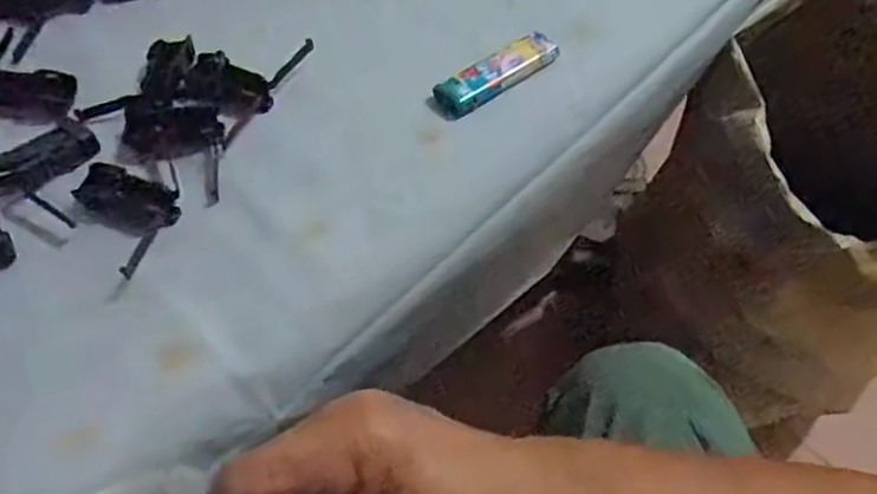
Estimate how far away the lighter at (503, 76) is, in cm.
41.5
